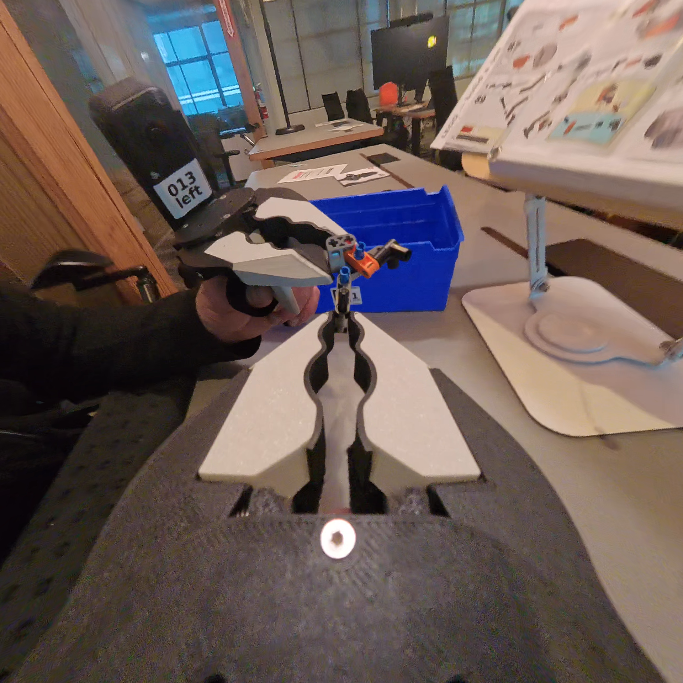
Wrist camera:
* **point (x=176, y=398) z distance from camera:** 320 millimeters
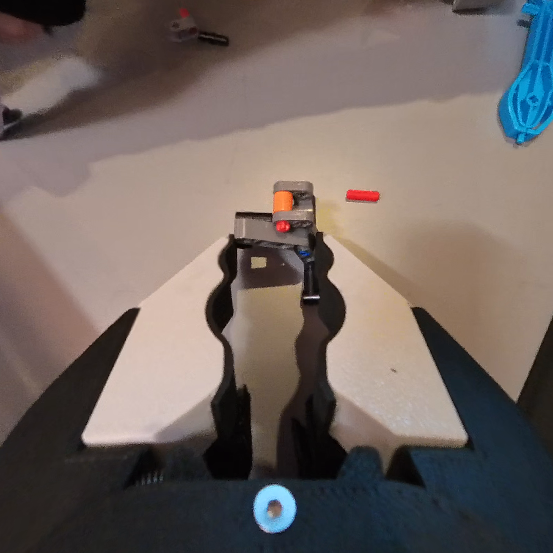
* **point (x=343, y=37) z distance from camera:** 193 millimeters
